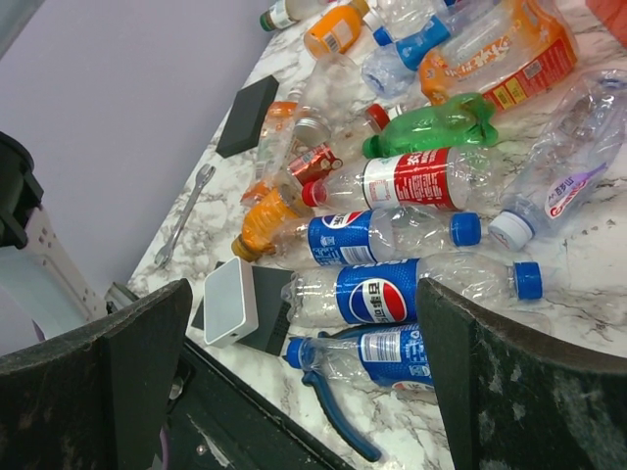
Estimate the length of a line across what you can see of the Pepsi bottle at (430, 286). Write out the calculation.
Actual size ≈ 22.3 cm
Edge pixels: (291, 303), (540, 274)
Size in the image = √((540 - 291)² + (303 - 274)²) = 251 px
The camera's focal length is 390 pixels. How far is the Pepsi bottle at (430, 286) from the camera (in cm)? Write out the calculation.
Distance = focal length · actual size / size in the image = 390 · 22.3 / 251 = 34.6 cm
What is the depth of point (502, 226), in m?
0.313
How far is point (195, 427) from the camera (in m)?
0.471
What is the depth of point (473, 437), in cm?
9.4
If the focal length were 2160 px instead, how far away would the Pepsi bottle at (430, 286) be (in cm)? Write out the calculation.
Distance = focal length · actual size / size in the image = 2160 · 22.3 / 251 = 191.9 cm
